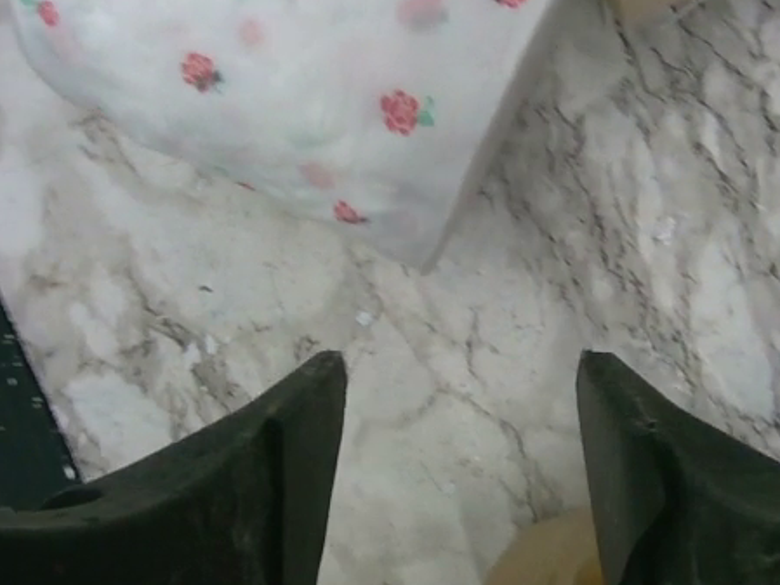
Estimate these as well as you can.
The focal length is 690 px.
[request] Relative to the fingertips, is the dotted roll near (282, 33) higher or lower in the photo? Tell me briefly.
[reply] In the photo, the dotted roll near (282, 33) appears higher than the fingertips.
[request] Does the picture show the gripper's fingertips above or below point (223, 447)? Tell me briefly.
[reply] In the picture, the gripper's fingertips are above point (223, 447).
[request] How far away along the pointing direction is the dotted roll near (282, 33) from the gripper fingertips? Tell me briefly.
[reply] Around 5.5cm forward.
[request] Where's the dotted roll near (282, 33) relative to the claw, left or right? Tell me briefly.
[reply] I'd say left.
